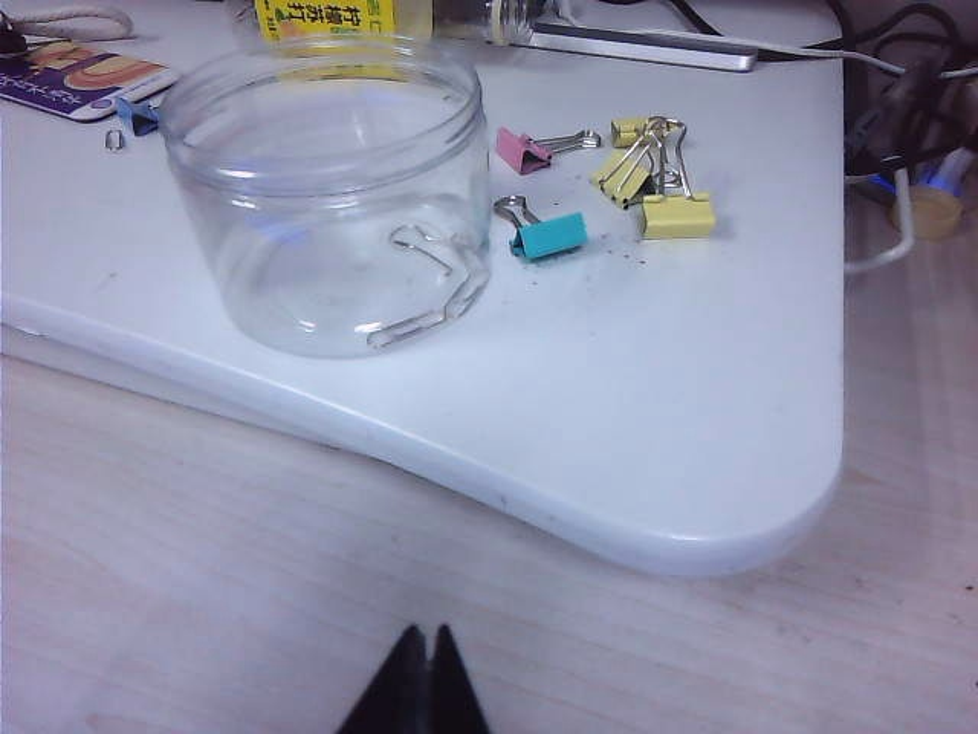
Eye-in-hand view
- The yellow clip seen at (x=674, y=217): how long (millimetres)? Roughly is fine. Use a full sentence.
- In the real world, the longest dimension of the yellow clip seen at (x=674, y=217) is about 27 mm.
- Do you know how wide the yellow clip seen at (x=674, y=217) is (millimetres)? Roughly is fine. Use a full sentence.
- Width-wise, the yellow clip seen at (x=674, y=217) comes in at 16 mm.
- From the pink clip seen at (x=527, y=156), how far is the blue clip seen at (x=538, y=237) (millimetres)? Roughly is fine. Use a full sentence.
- Taking depth into account, the pink clip seen at (x=527, y=156) and the blue clip seen at (x=538, y=237) are 79 mm apart.
